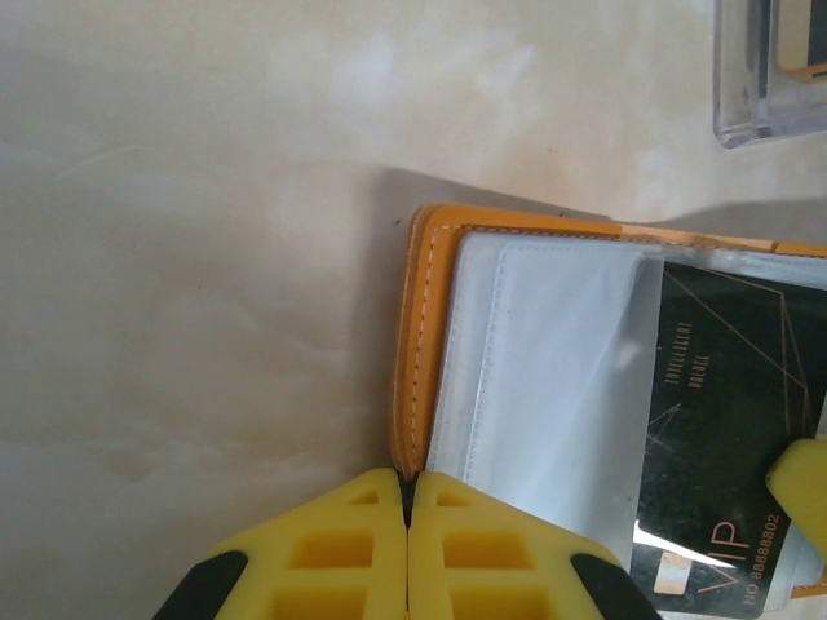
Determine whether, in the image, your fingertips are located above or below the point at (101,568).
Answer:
above
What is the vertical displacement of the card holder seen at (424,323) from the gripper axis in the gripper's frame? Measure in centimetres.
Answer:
3.3 up
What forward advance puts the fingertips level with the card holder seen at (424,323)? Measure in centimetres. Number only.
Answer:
0.7
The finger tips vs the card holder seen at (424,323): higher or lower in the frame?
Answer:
lower
